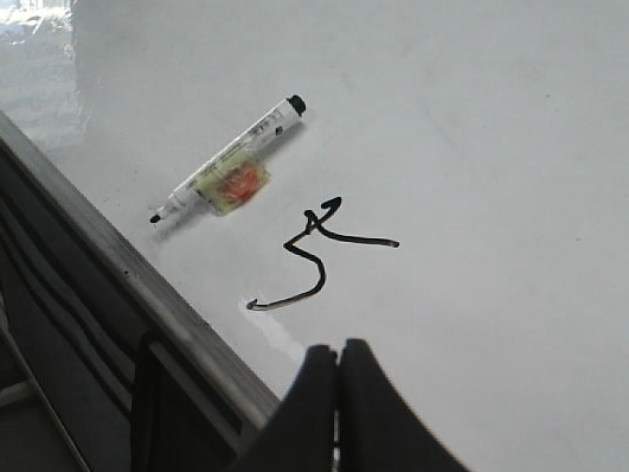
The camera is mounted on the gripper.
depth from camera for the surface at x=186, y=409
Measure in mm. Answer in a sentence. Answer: The surface at x=186, y=409 appears at a camera distance of 446 millimeters.
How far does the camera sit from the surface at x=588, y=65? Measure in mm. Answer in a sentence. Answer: The estimated depth of the surface at x=588, y=65 from the camera is 331 millimeters.
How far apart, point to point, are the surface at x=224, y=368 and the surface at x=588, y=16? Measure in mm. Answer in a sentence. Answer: As the crow flies, the surface at x=224, y=368 to the surface at x=588, y=16 is 304 millimeters.
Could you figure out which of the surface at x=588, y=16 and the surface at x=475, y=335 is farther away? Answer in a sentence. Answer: Of the two, the surface at x=588, y=16 and the surface at x=475, y=335, the farther is the surface at x=588, y=16.
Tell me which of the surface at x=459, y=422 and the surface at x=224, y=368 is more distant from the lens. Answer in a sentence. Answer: Of the surface at x=459, y=422 and the surface at x=224, y=368, the one with the larger depth is the surface at x=224, y=368.
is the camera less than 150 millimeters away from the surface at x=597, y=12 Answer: no
